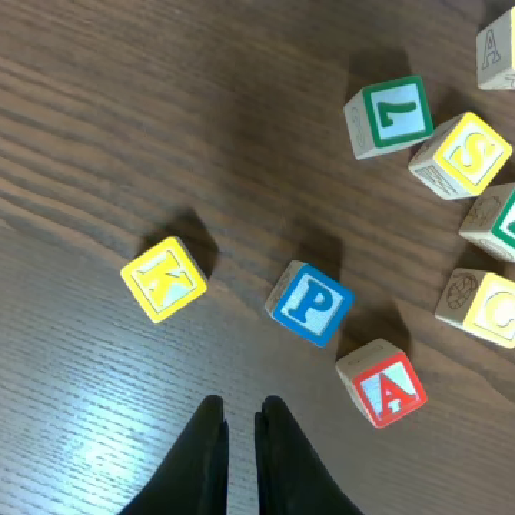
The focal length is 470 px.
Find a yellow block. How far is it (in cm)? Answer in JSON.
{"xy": [163, 276], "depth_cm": 21.4}
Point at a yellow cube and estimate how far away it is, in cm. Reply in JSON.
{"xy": [458, 159], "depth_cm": 22.1}
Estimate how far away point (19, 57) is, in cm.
23.5
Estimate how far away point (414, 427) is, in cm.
25.7
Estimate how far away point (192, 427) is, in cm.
7.9
